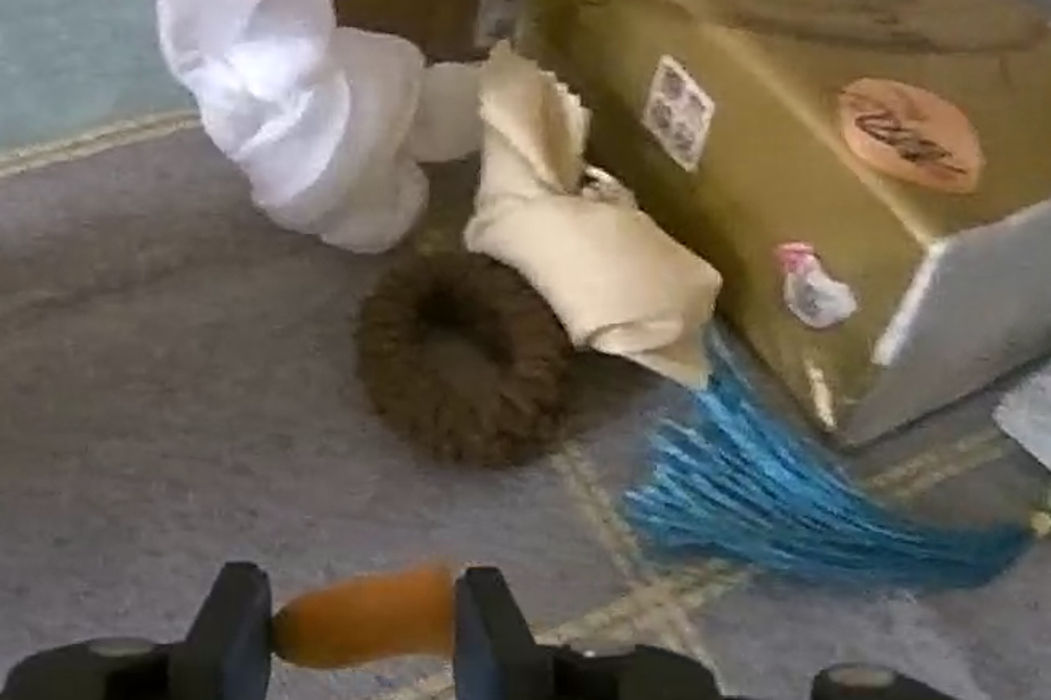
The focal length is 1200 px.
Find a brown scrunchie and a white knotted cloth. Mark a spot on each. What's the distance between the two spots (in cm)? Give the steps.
Brown scrunchie: at (460, 358), depth ≈ 23.1 cm
White knotted cloth: at (300, 69), depth ≈ 21.3 cm
Offset in the image plane ≈ 6.1 cm
Depth offset = 23.1 - 21.3 = 1.8 cm
Distance = sqrt(offset in the image plane^2 + depth offset^2) = sqrt(6.1^2 + 1.8^2) = 6.4 cm
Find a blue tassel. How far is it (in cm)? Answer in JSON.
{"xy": [797, 502], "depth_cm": 20.9}
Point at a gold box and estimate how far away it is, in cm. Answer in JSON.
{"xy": [845, 101], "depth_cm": 20.3}
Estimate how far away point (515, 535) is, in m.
0.208
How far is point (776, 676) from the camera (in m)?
0.191
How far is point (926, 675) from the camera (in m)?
0.190
